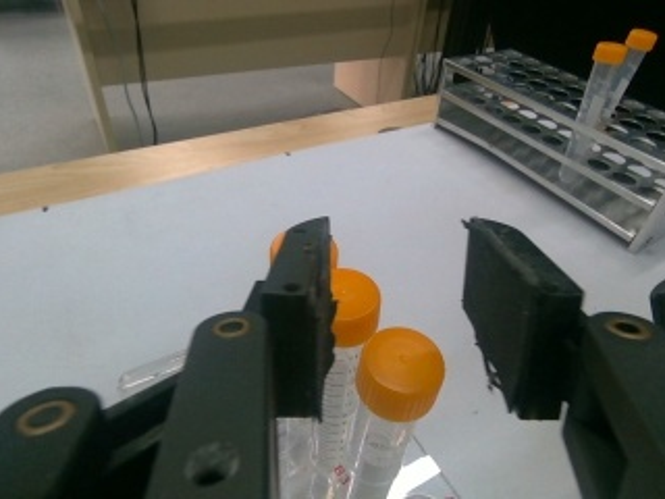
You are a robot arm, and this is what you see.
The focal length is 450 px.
* **sensor-to-surface at 306,258 distance (m):** 0.090
* **depth of the surface at 445,265 (m):** 0.320
* **the orange-capped tube at 385,414 distance to camera (m):** 0.110
* **the surface at 462,256 depth value (m):** 0.328
* **closer: the surface at 59,32 or the surface at 30,156:** surface at 30,156
* **farther target (the surface at 431,84, the surface at 528,394):** surface at 431,84
* **the orange-capped tube at 385,414 ↔ the surface at 462,256 distance (m):** 0.236
